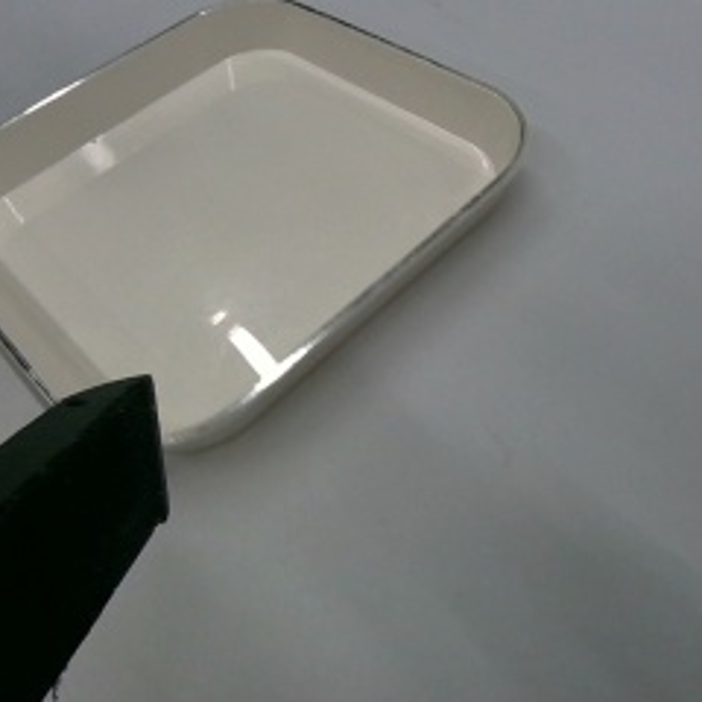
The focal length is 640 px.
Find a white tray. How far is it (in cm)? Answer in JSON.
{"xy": [191, 217], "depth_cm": 20.0}
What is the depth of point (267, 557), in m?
0.139
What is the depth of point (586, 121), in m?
0.210
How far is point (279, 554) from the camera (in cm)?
13.9
